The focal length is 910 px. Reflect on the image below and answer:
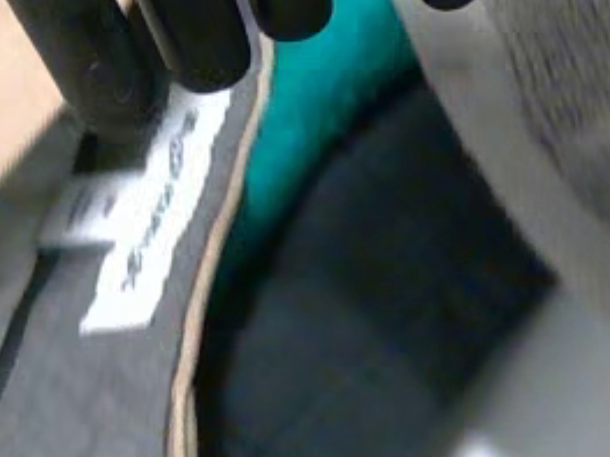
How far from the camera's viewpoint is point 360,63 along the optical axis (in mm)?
198

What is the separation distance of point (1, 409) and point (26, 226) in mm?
43

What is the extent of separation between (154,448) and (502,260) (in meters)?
0.073

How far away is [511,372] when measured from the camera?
0.583ft

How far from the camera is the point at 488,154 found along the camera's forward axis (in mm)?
185

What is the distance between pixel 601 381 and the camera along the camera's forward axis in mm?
167

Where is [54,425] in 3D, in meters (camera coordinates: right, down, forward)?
(-0.044, 0.035, 0.169)

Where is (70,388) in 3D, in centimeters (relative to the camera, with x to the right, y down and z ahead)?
(-4.2, 2.9, 17.2)

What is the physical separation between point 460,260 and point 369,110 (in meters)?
0.042

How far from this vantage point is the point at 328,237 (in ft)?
0.608

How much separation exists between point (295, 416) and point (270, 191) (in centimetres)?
5.0

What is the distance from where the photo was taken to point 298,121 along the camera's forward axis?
19.8 centimetres

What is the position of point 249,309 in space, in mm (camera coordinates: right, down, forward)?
(-10, 16, 181)

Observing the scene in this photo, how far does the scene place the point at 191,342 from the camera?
165 millimetres

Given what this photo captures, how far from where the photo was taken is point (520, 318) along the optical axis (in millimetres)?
178

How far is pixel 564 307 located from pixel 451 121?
0.149 ft

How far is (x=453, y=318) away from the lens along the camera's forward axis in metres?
0.173
